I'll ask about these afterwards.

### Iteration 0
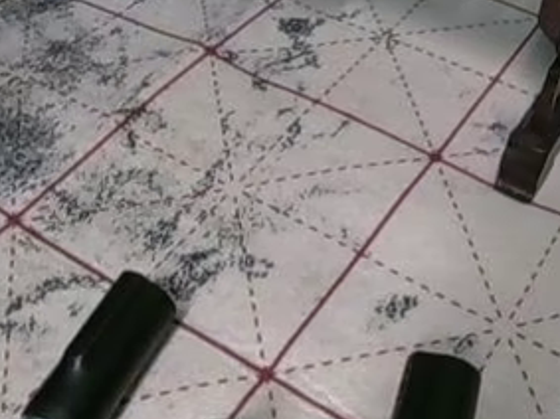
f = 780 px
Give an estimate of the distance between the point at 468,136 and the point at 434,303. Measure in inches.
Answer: 2.8 inches
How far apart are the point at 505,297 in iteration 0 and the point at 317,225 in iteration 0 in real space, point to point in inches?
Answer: 2.5 inches

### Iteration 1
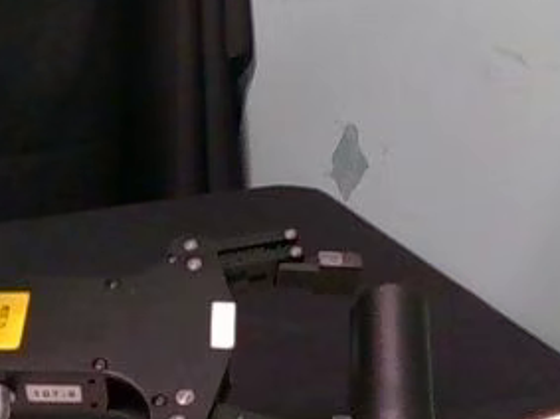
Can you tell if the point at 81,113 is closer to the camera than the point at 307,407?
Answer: No
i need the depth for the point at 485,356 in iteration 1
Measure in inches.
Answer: 19.3 inches
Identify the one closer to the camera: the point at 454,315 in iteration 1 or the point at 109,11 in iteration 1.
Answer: The point at 454,315 in iteration 1
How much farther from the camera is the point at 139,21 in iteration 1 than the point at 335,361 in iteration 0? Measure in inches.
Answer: 26.1 inches
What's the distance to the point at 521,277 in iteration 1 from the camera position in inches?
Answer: 20.8 inches
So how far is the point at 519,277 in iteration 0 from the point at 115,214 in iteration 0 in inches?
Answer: 5.1 inches
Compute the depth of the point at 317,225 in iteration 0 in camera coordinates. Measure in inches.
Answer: 9.8 inches
